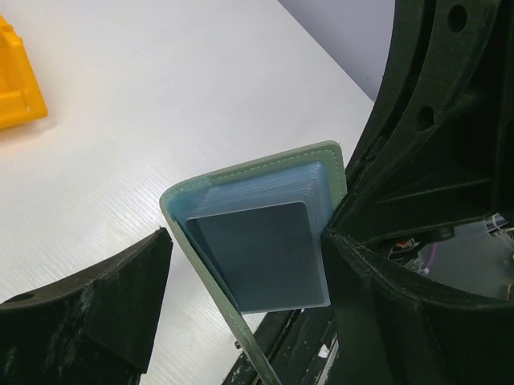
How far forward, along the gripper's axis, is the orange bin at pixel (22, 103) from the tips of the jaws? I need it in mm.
About 172 mm.

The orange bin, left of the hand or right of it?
Left.

